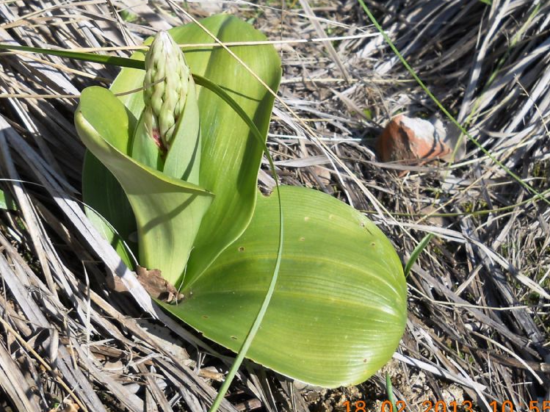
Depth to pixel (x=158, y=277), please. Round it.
~18 in
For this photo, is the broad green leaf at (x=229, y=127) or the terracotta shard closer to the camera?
The broad green leaf
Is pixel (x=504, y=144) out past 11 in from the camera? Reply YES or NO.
YES
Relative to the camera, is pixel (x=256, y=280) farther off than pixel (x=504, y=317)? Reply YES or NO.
NO
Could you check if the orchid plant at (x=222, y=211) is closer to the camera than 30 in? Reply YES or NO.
YES
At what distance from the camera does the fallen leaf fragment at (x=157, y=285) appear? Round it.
~18 in
